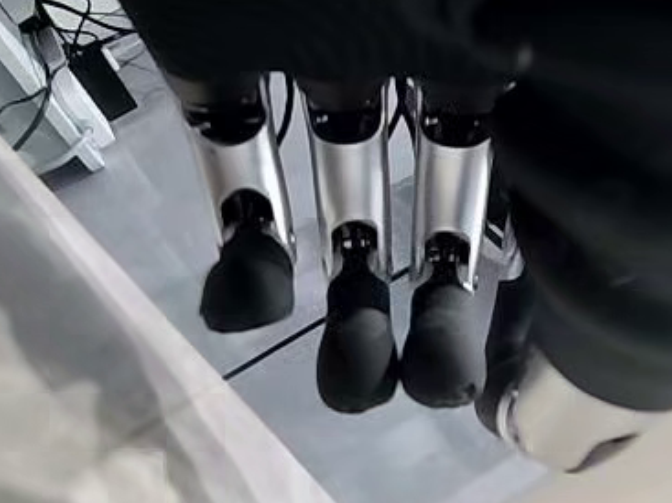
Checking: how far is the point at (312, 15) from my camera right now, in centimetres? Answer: 7 centimetres
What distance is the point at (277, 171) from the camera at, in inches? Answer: 6 inches
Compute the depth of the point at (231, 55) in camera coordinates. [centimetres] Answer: 8 centimetres
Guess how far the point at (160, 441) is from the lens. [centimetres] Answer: 9 centimetres
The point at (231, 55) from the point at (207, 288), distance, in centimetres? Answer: 7 centimetres
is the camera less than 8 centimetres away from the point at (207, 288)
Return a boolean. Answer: false
